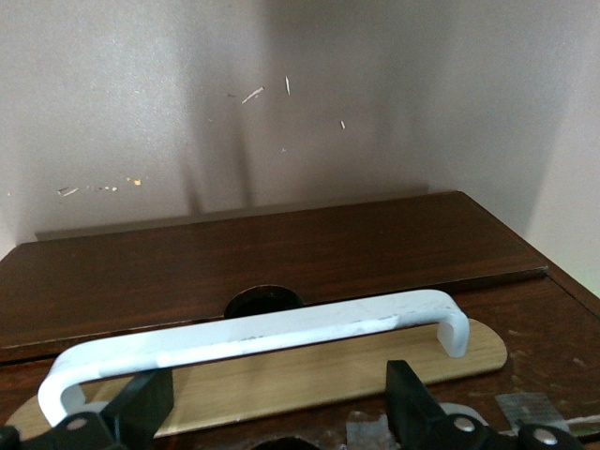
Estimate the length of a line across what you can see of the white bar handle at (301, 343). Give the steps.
True size ≈ 15.9 cm
Endpoints: (39, 389), (465, 316)
Size in pixels = sqrt((465 - 39)^2 + (389 - 316)^2) = 432 px
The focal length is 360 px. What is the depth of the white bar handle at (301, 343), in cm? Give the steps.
Distance = focal length * true size / size in pixels = 360 * 15.9 / 432 = 13.2 cm
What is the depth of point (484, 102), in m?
0.266
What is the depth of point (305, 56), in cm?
23.1
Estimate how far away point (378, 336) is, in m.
0.161
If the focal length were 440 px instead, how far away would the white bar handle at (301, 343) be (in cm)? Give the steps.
Distance = focal length * true size / size in pixels = 440 * 15.9 / 432 = 16.2 cm
